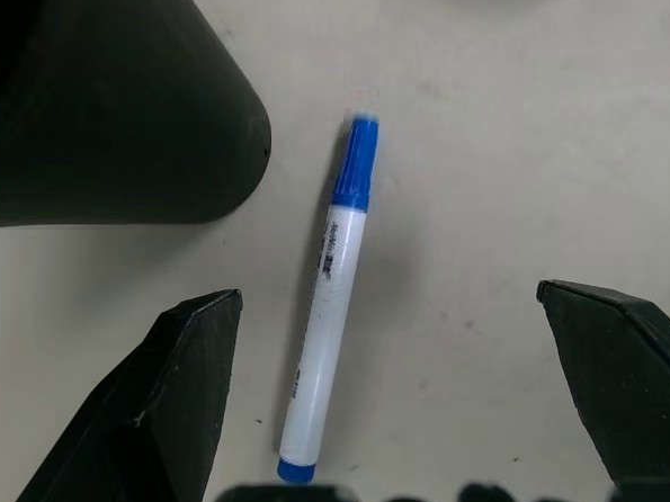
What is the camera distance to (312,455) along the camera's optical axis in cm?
15.3

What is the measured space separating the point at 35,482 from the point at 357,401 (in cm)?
12.2

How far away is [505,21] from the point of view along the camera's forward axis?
151 mm

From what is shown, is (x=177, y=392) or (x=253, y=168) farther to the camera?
(x=253, y=168)

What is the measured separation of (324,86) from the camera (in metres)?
0.16

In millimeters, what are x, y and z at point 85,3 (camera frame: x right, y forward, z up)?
(-36, 63, 35)

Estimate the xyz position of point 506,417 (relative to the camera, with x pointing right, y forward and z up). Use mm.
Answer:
(61, 157, -60)

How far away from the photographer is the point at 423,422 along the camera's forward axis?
0.16 m

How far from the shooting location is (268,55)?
0.16 meters

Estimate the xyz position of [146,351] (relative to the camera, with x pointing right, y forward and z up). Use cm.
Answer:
(-3.0, 7.0, -1.6)

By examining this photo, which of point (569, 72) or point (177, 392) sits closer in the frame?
point (177, 392)

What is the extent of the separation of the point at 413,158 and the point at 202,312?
10.1 centimetres

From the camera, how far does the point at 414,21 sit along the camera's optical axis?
0.509ft

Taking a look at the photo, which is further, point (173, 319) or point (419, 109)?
point (419, 109)

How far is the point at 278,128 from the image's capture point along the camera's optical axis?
6.40 inches

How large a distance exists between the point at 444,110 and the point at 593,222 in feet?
0.21

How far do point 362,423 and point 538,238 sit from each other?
0.305ft

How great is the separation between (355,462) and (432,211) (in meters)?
0.10

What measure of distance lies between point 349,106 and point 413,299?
7.3cm

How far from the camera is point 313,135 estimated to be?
0.16m

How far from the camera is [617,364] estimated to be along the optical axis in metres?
0.07
